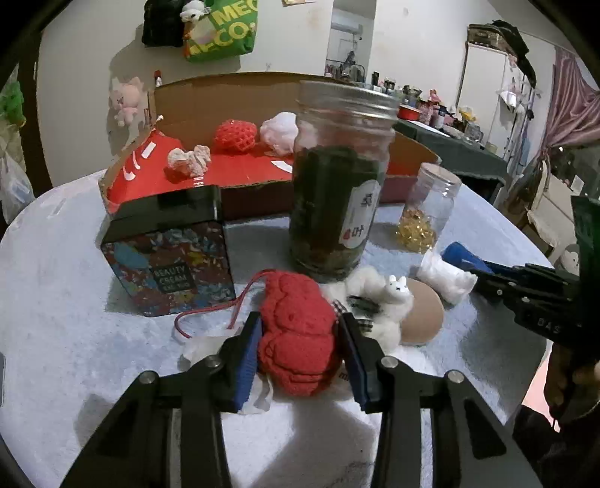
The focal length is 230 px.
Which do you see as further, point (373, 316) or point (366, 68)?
point (366, 68)

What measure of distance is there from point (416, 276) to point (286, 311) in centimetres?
12.1

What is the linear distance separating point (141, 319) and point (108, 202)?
0.333 ft

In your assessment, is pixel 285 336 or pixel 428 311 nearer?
pixel 285 336

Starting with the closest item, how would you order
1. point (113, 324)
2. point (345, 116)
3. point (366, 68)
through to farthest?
point (345, 116) < point (113, 324) < point (366, 68)

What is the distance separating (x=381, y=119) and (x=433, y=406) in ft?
0.409

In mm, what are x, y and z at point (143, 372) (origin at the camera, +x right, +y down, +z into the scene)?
(-59, 42, 64)

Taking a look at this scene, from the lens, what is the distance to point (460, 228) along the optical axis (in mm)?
244

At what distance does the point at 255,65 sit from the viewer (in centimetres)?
85.6

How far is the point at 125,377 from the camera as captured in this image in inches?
3.66

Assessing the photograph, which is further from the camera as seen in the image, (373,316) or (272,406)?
(373,316)

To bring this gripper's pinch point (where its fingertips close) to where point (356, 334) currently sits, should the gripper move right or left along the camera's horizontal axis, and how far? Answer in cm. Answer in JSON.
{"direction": "right", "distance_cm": 2.5}

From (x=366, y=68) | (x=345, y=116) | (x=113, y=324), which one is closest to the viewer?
(x=345, y=116)

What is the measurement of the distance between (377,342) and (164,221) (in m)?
0.113

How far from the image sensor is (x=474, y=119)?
1147 mm

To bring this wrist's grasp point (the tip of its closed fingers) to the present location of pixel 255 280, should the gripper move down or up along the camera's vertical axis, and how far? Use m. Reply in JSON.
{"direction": "up", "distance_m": 0.021}

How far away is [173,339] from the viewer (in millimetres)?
118

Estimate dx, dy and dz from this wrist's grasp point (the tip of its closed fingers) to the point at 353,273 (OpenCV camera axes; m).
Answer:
(0.035, -0.026, 0.021)

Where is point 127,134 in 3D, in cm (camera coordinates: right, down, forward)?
(-92.0, -67.1, 82.2)

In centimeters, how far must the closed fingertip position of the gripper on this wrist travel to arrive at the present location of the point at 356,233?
6.2

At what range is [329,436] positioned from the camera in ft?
0.293

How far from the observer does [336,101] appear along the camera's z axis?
85mm

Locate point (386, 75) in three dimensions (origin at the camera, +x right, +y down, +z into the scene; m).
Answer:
(0.568, -1.222, 1.072)

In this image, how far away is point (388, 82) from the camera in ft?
2.975

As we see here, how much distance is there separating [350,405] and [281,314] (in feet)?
0.202

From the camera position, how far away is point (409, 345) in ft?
0.422

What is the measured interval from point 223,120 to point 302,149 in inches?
12.63
